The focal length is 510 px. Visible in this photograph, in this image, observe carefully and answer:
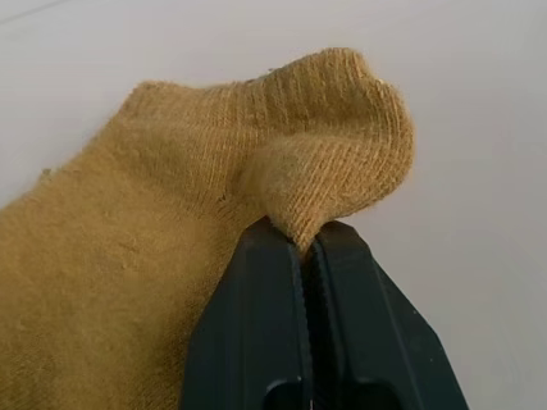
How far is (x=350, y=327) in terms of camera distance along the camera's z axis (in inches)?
2.57

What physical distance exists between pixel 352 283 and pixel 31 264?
66mm

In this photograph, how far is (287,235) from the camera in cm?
7.9

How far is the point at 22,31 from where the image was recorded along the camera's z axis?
0.638 feet

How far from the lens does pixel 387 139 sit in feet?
0.32

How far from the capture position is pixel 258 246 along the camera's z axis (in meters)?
0.07

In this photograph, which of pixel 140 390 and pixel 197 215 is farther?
pixel 197 215

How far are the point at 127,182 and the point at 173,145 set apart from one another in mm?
14

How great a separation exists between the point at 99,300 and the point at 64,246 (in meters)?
0.01

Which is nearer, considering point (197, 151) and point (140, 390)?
point (140, 390)

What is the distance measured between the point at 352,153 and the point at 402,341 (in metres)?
0.04

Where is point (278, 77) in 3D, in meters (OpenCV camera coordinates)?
(0.001, -0.029, 0.113)

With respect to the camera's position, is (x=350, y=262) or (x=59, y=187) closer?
(x=350, y=262)

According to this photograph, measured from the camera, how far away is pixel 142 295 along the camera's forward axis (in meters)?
0.10

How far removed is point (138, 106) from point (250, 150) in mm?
35

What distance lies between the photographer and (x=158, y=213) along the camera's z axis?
0.363ft

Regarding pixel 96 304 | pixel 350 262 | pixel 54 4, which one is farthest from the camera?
pixel 54 4

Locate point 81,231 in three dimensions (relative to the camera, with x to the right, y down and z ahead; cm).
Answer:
(-4.1, 0.6, 10.6)

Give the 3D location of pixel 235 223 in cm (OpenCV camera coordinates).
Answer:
(-0.8, 0.4, 10.8)

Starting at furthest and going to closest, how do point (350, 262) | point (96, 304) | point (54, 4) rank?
1. point (54, 4)
2. point (96, 304)
3. point (350, 262)

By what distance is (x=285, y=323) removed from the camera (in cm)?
6.4

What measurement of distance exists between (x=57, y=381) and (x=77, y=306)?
1.4 cm

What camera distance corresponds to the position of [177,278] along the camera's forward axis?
0.10 metres
